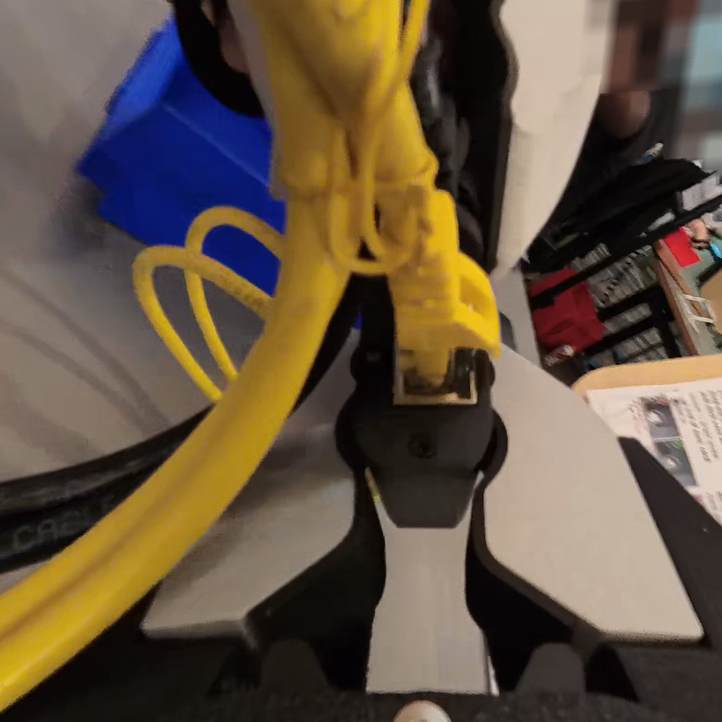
How far from the camera would you say pixel x=275, y=205 is? Answer in centimetres.
30.2 cm.
Checking: how far is pixel x=106, y=361 from my camera right now? Answer in centimetres.
29.6 cm.
Could you estimate how much farther pixel x=24, y=53 is from the camera than pixel x=103, y=158? Answer in centimetres.
6.1 cm.
what is distance of pixel x=34, y=484 to the camera
Answer in centimetres.
10.5 cm.
how far away is pixel x=661, y=356 from the camera in this shot
Answer in centimetres.
445.1 cm.
How far is pixel x=506, y=184 from me, looking through this camera? Answer in centimetres.
7.9 cm.
Checking: how far is pixel x=275, y=205 from pixel x=34, y=484? Answer in centimetres.
22.7 cm.
